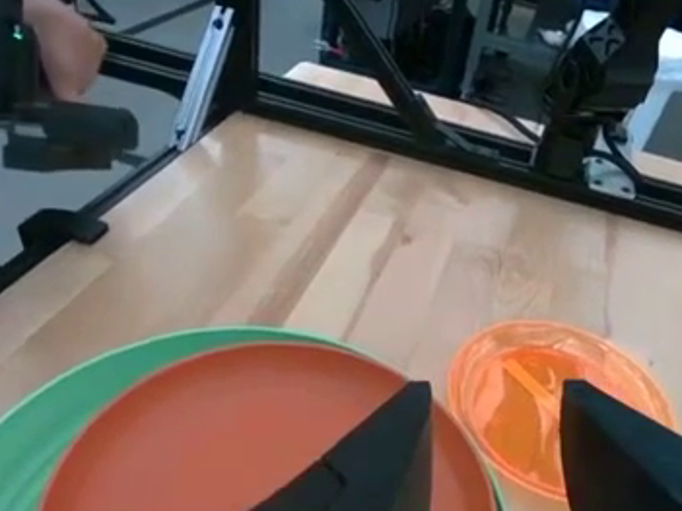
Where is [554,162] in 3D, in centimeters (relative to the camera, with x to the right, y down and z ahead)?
(22.3, -9.7, 63.7)

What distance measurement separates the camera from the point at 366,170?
655 mm

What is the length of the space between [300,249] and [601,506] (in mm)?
461

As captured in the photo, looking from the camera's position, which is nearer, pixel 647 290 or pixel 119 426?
pixel 119 426

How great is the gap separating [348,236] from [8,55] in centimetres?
27.8

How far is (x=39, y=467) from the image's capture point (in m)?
0.318

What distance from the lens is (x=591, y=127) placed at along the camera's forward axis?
617 mm

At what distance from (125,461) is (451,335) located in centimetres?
24.6

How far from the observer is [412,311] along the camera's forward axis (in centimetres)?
48.2

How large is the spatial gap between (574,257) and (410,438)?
52.6 centimetres

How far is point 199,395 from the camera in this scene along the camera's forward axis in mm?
333

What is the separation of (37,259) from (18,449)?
0.212m

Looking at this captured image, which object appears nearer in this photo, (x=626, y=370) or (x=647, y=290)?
(x=626, y=370)

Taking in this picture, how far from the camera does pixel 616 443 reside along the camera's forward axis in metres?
0.074

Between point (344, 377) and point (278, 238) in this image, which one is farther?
point (278, 238)

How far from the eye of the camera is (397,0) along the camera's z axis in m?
2.736

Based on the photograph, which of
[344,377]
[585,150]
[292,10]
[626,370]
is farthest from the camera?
[292,10]

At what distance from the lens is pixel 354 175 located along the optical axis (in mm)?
645

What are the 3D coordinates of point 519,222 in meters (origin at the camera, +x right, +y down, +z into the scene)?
(0.176, -0.033, 0.604)

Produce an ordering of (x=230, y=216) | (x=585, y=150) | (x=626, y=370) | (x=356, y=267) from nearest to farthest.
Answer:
(x=626, y=370) → (x=356, y=267) → (x=230, y=216) → (x=585, y=150)

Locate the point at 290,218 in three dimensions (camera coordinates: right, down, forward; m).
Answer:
(-0.042, -0.032, 0.571)

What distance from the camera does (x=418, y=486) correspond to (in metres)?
0.081

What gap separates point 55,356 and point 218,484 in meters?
0.167
